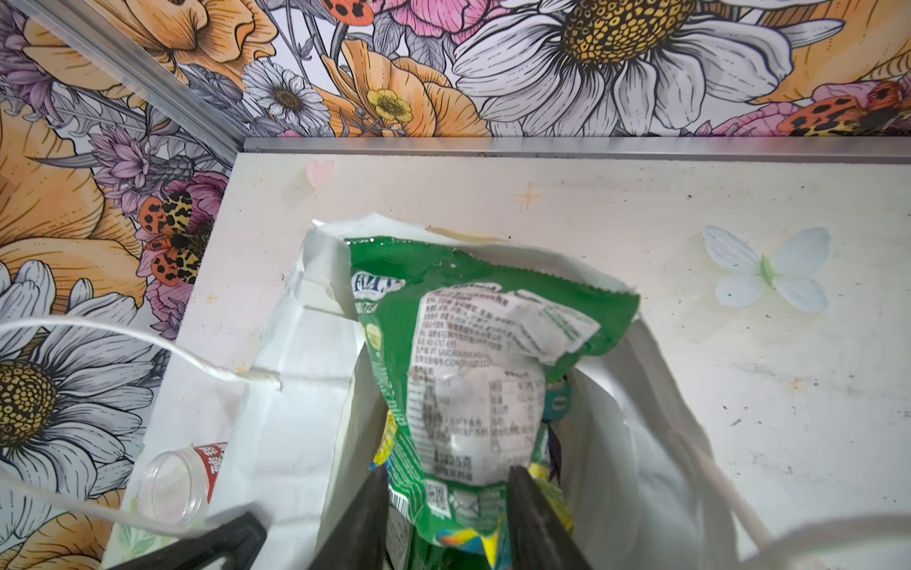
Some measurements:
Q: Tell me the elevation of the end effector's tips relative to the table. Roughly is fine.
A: The tips are 28 centimeters up.
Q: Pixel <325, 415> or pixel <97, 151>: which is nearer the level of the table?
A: Pixel <97, 151> is lower.
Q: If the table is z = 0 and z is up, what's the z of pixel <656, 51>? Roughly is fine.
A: Its height is 9 centimeters.
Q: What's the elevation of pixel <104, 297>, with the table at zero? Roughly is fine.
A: It's 8 centimeters up.
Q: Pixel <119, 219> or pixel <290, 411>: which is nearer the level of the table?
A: It's pixel <119, 219>.
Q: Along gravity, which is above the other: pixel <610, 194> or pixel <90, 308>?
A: Pixel <90, 308> is higher.
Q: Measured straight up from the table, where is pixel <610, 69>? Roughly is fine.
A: It's 8 centimeters up.
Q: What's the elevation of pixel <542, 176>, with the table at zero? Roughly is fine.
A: Its height is 0 centimeters.
